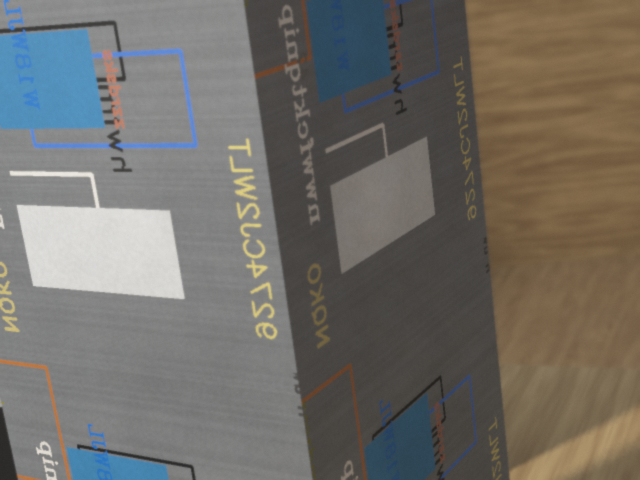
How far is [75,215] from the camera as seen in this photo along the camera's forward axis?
0.679 ft

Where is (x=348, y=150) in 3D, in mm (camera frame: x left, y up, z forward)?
(-5, 15, 202)

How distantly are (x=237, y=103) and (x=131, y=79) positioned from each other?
2.1cm

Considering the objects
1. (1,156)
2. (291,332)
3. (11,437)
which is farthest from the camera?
(11,437)

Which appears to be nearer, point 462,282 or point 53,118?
point 53,118

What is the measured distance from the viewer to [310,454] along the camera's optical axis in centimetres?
19.6

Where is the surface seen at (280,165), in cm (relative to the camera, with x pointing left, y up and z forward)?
(0.6, 1.2, 18.5)

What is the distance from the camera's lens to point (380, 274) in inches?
8.38

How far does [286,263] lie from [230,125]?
2.3 cm

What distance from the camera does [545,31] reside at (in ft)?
9.561

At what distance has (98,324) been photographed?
21.2 centimetres

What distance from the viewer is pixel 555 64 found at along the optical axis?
293.5cm

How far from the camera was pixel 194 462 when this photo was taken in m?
0.210

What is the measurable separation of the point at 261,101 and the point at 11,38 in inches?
1.99

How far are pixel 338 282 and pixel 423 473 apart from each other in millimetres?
51

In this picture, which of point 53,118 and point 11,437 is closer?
point 53,118

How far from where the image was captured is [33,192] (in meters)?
0.211

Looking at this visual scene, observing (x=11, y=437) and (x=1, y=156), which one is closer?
(x=1, y=156)

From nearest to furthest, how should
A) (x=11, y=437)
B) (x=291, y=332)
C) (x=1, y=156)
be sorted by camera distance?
(x=291, y=332) < (x=1, y=156) < (x=11, y=437)

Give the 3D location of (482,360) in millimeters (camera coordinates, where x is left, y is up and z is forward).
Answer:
(-34, -25, 251)

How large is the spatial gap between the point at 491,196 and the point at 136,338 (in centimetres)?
287.7

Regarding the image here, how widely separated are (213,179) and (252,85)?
18 mm

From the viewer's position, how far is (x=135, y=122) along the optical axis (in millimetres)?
193
